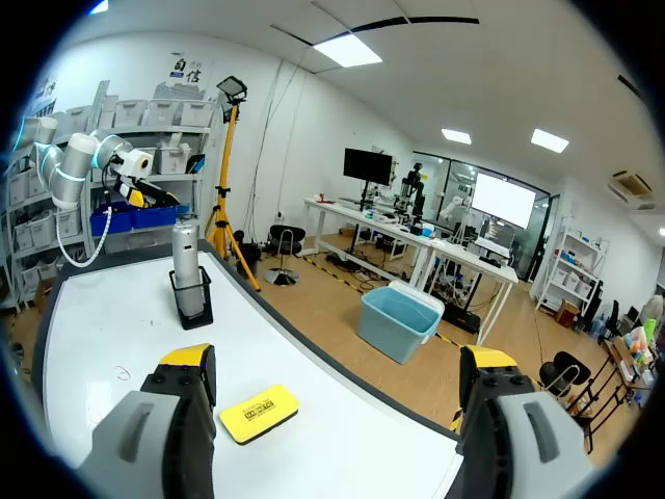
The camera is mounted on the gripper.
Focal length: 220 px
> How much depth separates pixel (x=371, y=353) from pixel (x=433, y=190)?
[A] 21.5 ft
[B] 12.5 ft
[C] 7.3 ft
[B]
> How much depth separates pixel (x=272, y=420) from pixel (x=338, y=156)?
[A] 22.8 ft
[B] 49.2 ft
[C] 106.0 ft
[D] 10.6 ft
[D]
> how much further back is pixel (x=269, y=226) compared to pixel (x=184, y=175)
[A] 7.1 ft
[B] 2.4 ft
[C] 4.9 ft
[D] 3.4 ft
[C]
